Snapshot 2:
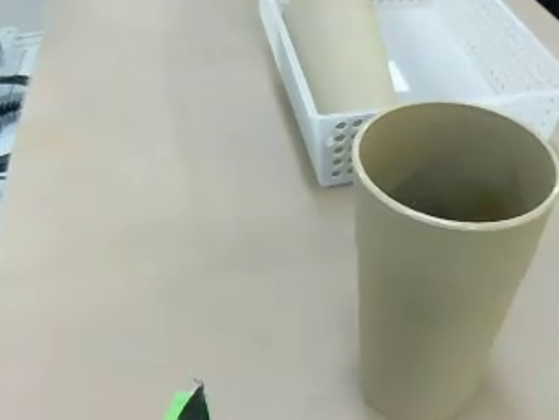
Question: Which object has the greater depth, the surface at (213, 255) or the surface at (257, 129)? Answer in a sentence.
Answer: Depth comparison of the surface at (213, 255) and the surface at (257, 129): the farther is the surface at (257, 129).

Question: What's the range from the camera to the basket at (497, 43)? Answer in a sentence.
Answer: From the lens, the basket at (497, 43) is about 0.569 meters away.

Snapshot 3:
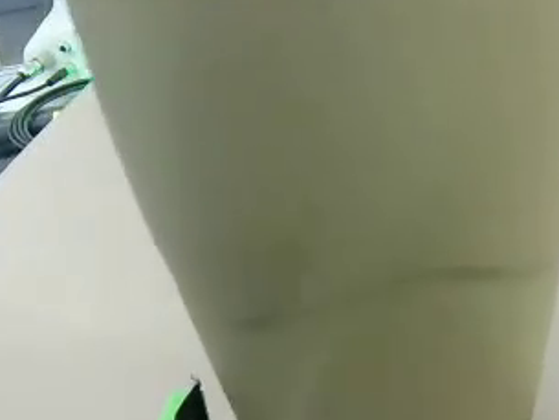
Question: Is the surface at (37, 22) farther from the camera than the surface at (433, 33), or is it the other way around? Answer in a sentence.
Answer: Between the surface at (37, 22) and the surface at (433, 33), the more distant from the lens is the surface at (37, 22).

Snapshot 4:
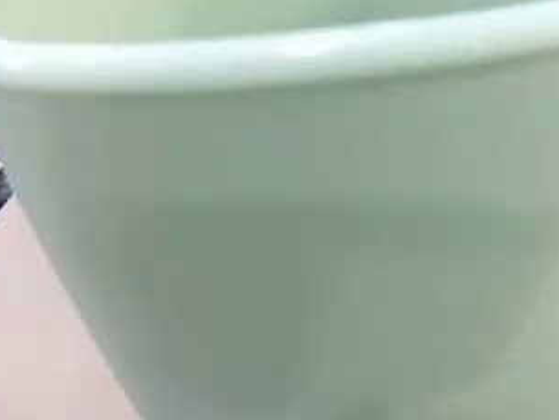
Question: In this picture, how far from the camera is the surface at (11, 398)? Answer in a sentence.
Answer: The surface at (11, 398) has a depth from the camera of 0.296 meters.

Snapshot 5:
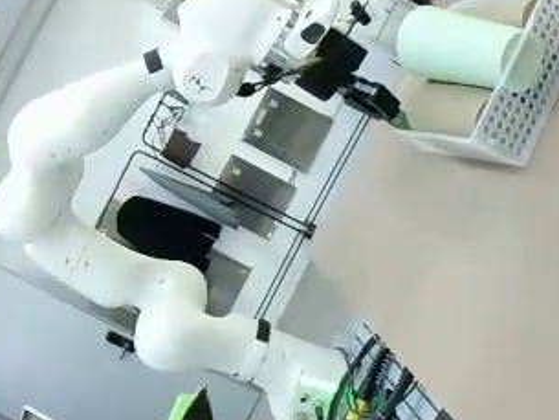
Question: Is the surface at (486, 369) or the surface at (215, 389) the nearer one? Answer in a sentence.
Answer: Depth-wise, of the surface at (486, 369) and the surface at (215, 389), the nearer is the surface at (486, 369).

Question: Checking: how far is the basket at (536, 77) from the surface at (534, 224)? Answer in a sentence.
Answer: The real-world distance between the basket at (536, 77) and the surface at (534, 224) is approximately 0.158 meters.

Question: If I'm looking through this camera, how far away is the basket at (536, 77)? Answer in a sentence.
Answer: The basket at (536, 77) lies at roughly 0.633 meters from the camera.

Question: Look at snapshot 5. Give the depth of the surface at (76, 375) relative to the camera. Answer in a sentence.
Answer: The distance from the camera to the surface at (76, 375) is 4.323 meters.

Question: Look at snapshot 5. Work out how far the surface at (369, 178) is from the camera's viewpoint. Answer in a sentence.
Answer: The camera depth at the surface at (369, 178) is 1.163 meters.

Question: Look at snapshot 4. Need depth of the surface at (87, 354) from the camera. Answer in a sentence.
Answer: The distance between the lens and the surface at (87, 354) is 0.312 meters.

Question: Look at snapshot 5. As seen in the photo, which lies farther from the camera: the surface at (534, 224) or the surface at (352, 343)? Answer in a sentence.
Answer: Depth comparison of the surface at (534, 224) and the surface at (352, 343): the farther is the surface at (352, 343).

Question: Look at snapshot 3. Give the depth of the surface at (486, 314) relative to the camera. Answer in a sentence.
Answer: Along the camera's viewing axis, the surface at (486, 314) is 0.097 meters out.

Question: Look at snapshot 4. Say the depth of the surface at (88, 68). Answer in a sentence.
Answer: Along the camera's viewing axis, the surface at (88, 68) is 0.048 meters out.

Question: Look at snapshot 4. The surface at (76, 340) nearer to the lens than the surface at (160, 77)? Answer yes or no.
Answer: no

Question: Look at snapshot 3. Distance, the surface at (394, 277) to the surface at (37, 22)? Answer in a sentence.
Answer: The Euclidean distance from the surface at (394, 277) to the surface at (37, 22) measures 4.832 meters.

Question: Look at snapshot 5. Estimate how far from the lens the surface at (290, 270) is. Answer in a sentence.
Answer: Seen from the camera, the surface at (290, 270) lies at a depth of 4.543 meters.

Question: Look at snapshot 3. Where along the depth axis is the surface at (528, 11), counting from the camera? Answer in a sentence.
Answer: The estimated depth of the surface at (528, 11) from the camera is 0.069 meters.

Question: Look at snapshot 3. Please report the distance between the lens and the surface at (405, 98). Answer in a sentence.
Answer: The camera's distance to the surface at (405, 98) comes out to 0.071 meters.

